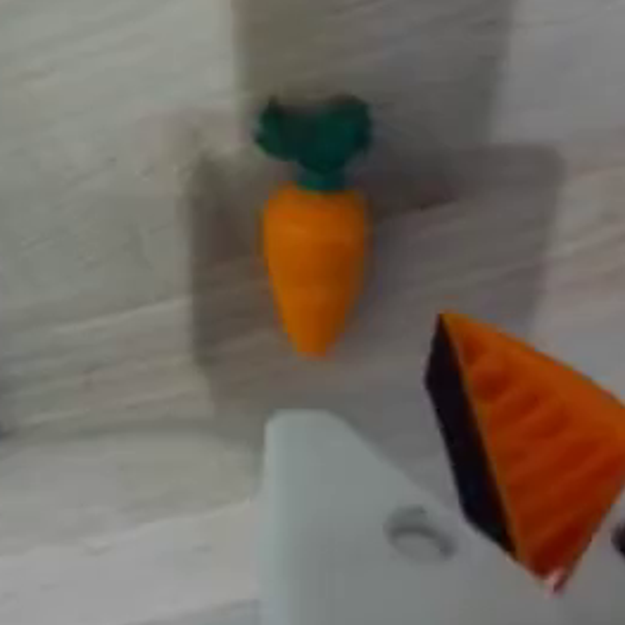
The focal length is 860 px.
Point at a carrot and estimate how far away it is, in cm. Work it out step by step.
Location: (312, 139)
Endpoints: (313, 110), (313, 355)
Size in the image = 355 - 110 = 245 px
Actual size ≈ 6.8 cm
Distance from the camera = focal length × actual size / size in the image = 860 × 6.8 / 245 = 23.9 cm
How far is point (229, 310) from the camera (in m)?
0.270
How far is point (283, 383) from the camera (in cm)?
28.1
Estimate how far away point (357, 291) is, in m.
0.247
